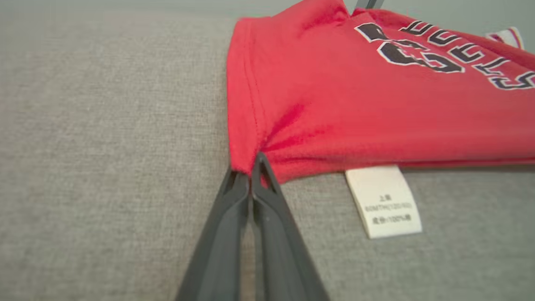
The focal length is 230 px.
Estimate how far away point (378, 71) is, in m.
0.17
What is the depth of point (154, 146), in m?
0.11
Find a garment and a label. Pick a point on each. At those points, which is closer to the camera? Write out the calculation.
Garment: at (365, 89), depth ≈ 15.5 cm
Label: at (378, 184), depth ≈ 10.7 cm
Comparison: 10.7 < 15.5
Closer to the camera: label
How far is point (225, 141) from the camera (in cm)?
11.8
